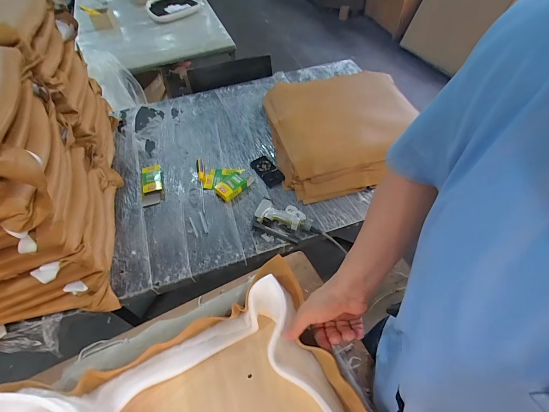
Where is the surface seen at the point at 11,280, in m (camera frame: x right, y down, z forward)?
(-0.690, 0.195, 0.784)

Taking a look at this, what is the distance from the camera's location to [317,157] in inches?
45.67

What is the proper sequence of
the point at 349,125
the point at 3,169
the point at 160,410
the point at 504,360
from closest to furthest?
1. the point at 504,360
2. the point at 160,410
3. the point at 3,169
4. the point at 349,125

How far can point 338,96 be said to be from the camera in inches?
50.00

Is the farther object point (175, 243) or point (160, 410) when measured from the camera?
point (175, 243)

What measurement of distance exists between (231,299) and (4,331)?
0.820 meters

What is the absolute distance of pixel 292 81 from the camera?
62.31 inches

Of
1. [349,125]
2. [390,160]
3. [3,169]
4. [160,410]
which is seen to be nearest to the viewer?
[390,160]

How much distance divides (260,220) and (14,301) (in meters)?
0.744

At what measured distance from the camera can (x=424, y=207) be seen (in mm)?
391

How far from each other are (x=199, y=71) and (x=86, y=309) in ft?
3.952

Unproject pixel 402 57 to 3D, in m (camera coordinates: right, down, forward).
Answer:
(1.079, -1.244, 2.506)

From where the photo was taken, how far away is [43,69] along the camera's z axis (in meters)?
0.899

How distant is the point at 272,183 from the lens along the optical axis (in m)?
1.210

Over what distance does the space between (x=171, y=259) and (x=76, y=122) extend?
1.875 feet

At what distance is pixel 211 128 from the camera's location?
142.8cm

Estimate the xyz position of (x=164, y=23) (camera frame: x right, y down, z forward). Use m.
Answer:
(-0.863, -1.431, 2.343)

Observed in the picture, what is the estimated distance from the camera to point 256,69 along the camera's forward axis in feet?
5.366

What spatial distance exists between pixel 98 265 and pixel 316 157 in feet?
2.701

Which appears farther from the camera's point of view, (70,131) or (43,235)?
(70,131)

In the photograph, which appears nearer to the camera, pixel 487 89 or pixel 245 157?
pixel 487 89

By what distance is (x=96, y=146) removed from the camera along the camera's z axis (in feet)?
3.651

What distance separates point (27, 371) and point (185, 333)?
166.4cm
